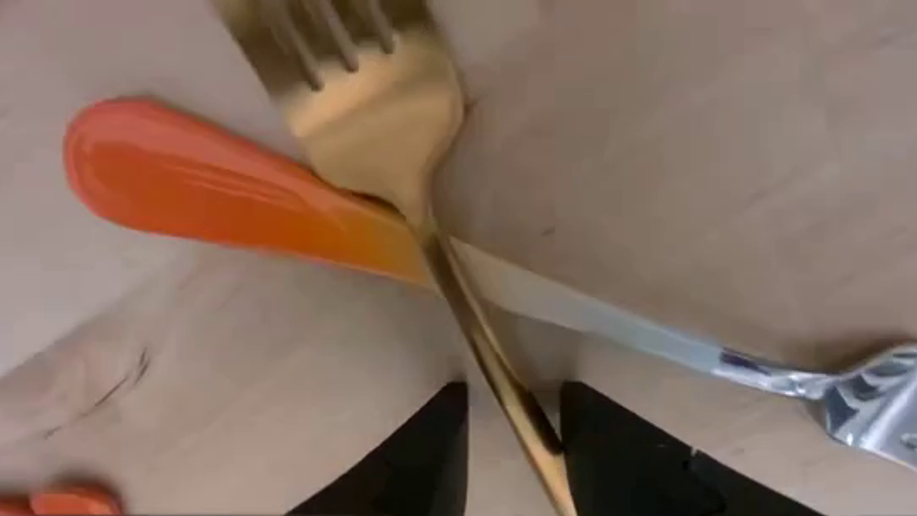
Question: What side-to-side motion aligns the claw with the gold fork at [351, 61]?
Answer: left by 2.7 cm

